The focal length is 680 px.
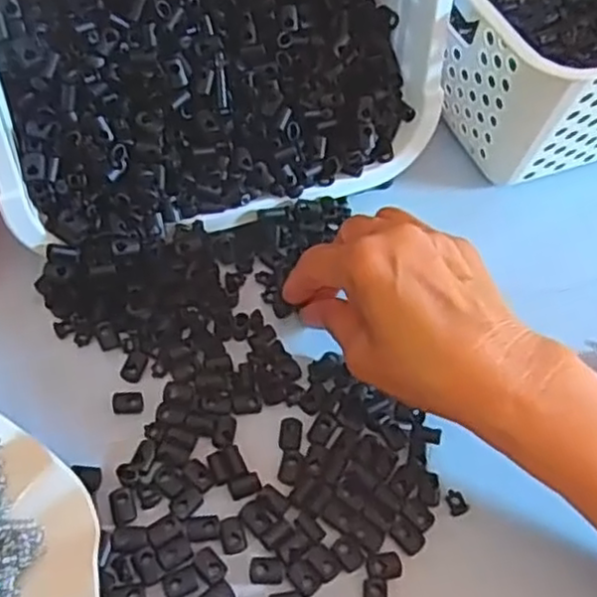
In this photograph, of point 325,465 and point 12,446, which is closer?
point 12,446

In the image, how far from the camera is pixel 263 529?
32.2cm

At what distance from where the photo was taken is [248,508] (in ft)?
1.068

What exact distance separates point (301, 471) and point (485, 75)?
244 mm

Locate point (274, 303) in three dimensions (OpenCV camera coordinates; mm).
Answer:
(-14, 2, 383)

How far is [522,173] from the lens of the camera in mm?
427

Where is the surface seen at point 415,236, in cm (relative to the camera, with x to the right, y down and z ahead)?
(5.3, -2.8, 31.2)

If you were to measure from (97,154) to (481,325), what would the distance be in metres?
0.207

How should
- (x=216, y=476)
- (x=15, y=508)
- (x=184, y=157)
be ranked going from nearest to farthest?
(x=15, y=508), (x=216, y=476), (x=184, y=157)

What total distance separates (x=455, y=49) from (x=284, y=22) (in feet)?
0.359

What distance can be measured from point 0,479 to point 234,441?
108 millimetres

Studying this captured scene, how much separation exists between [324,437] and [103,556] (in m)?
0.116

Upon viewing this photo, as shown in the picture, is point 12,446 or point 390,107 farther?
point 390,107

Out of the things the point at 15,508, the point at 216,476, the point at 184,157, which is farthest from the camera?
the point at 184,157

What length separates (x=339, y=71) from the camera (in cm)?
38.1

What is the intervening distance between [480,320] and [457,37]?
0.195 meters

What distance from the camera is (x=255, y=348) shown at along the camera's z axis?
0.370 metres

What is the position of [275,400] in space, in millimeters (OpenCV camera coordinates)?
(-12, 52, 355)

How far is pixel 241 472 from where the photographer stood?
0.332 meters

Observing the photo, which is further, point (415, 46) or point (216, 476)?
point (415, 46)

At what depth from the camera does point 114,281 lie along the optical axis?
13.99 inches

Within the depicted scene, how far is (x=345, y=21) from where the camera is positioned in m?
0.383

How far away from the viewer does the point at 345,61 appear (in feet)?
1.252
